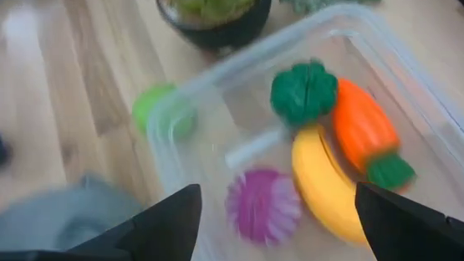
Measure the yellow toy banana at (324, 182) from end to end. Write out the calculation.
Actual size ≈ 8.4 cm
Endpoints: (297, 136), (359, 243)
Size in the image = √((359 − 297)² + (243 − 136)²) = 124 px
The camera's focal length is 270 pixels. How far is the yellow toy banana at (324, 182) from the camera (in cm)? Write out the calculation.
Depth = focal length × actual size ÷ size in the image = 270 × 8.4 ÷ 124 = 18.3 cm
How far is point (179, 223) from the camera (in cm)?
8.2
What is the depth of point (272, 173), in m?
0.192
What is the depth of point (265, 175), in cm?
19.0
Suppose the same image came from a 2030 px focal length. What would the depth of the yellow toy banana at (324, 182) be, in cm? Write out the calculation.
Depth = focal length × actual size ÷ size in the image = 2030 × 8.4 ÷ 124 = 137.5 cm
